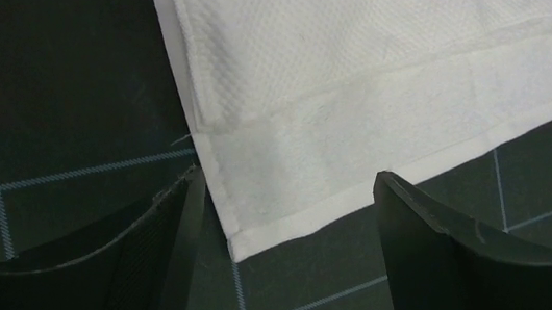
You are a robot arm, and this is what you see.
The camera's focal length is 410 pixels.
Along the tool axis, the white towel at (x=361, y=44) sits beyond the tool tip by 11.8 centimetres.
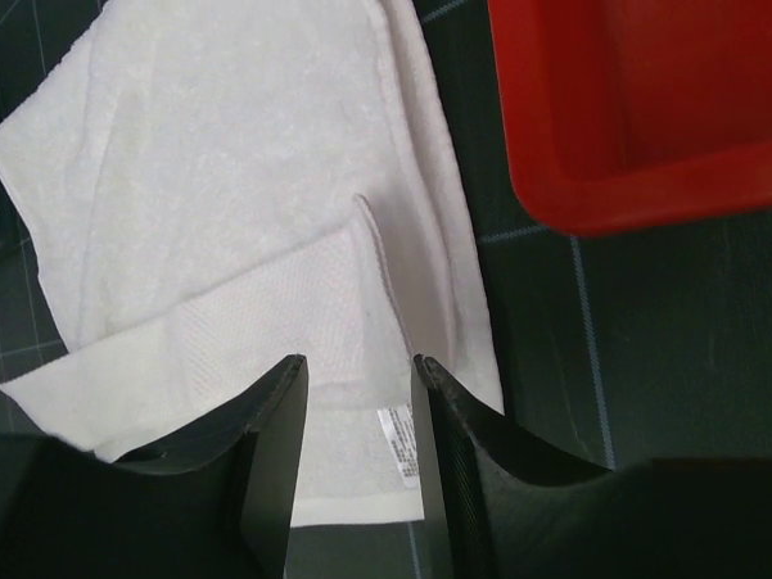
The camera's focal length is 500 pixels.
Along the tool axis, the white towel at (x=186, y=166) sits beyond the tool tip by 19.7 centimetres.
